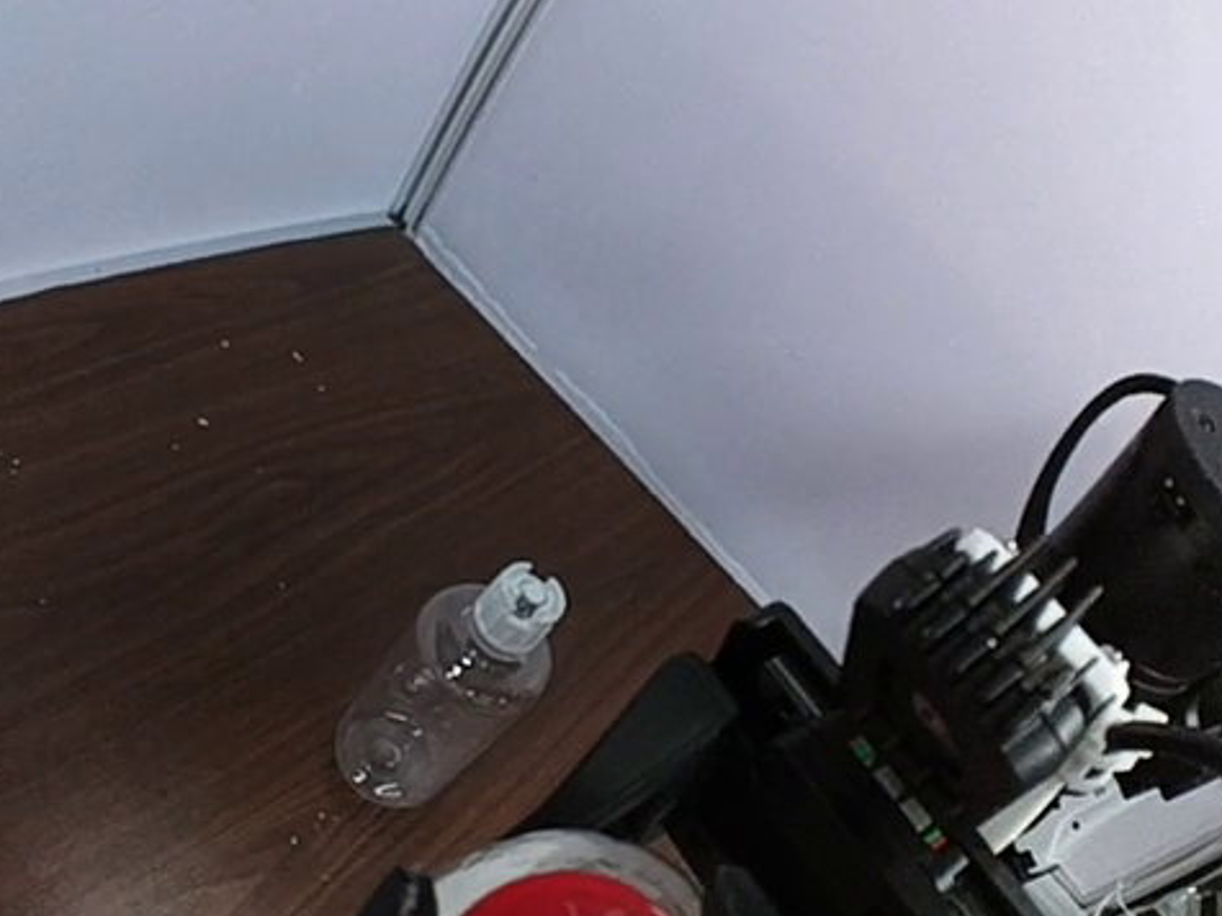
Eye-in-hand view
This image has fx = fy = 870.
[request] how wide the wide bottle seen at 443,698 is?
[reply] about 65mm
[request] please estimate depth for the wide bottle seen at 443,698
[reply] about 378mm
